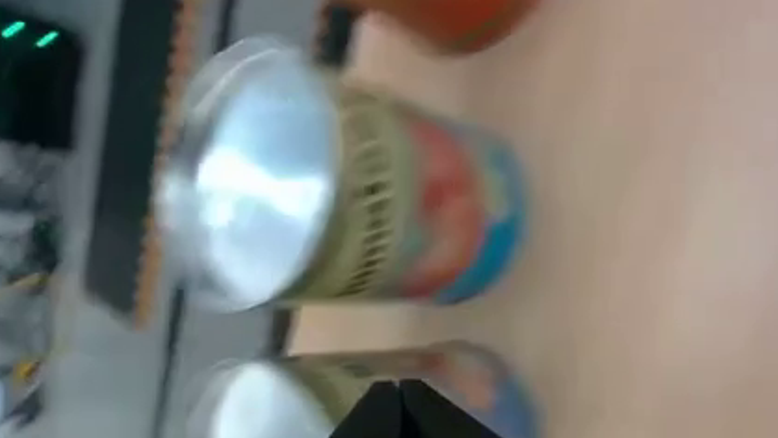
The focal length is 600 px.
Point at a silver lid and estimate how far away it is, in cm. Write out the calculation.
Pixel: (247, 193)
Edges: (216, 308), (287, 46)
Apparent span = √((287 - 216)² + (308 - 46)²) = 271 px
True span ≈ 6.8 cm
Depth = focal length · true span / apparent span = 600 · 6.8 / 271 = 15.1 cm
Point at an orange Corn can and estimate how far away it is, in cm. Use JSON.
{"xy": [457, 2], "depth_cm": 18.6}
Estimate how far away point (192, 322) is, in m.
1.81
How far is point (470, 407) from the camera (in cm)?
18.7
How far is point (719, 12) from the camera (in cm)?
17.1
